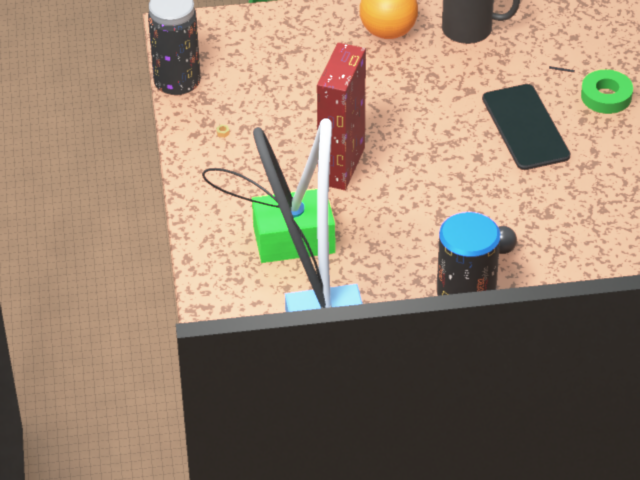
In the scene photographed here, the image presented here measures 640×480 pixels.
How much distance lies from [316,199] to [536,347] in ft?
1.631

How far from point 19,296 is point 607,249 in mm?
1502

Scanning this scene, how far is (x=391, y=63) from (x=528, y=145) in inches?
9.85

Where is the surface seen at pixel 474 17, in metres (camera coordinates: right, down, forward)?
(0.214, -0.309, 2.879)

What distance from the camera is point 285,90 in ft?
9.346

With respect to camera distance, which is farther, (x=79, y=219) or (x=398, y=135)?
(x=79, y=219)

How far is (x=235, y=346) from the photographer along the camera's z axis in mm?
2150

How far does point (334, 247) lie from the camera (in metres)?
2.623

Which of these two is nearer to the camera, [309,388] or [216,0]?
[309,388]

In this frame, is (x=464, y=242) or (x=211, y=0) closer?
(x=464, y=242)

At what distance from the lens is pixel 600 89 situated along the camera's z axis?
2.844m

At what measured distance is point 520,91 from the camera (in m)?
2.831

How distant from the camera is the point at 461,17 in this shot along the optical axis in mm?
2881

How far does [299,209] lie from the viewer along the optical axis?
2.602 m

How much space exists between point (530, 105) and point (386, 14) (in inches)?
9.42

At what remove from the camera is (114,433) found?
359.5 cm

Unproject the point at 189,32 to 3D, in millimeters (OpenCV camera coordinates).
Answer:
(-174, -277, 2768)
